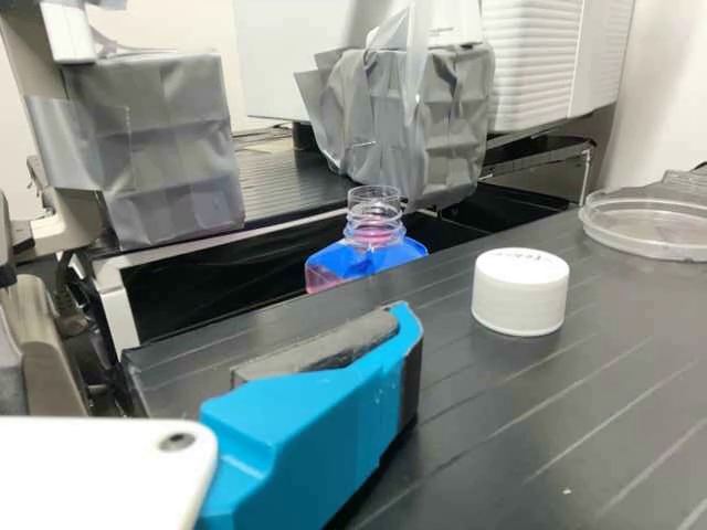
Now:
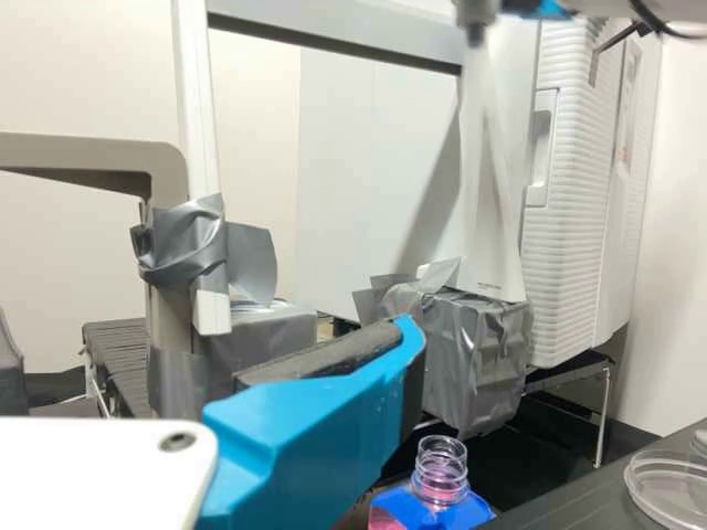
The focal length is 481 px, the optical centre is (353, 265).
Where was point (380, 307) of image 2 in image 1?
[327, 89]
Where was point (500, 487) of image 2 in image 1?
hidden
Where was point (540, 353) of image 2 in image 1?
[504, 115]
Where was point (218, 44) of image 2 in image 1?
out of view
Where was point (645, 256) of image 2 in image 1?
[640, 20]
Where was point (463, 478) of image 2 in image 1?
[397, 220]
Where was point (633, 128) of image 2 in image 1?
out of view
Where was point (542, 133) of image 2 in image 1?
out of view
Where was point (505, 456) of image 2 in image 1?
hidden
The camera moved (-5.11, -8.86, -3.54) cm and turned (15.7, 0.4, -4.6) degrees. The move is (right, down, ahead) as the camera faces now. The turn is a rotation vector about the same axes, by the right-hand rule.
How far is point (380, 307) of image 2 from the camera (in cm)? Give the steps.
Match in image 1: (327, 89)
Lens distortion: small
Without the rotation = (327, 89) rotated by (-15.7, -0.4, 4.6) degrees = (333, 226)
Disparity in y = 226 - 307 = -81 px
Pixels from centre = 226 - 265 = -39 px
Depth = (focal length · move down - pixels from centre · move ahead) / disparity = (481 · (-8.86) - (-39) · (-3.54)) / (-81) = (-4261.66 - 138.06) / (-81) = -4399.72 / (-81) = 54.3 cm
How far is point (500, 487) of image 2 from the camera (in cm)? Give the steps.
Match in image 1: hidden, so can't triangulate
Depth by eye ≈ 63.0 cm
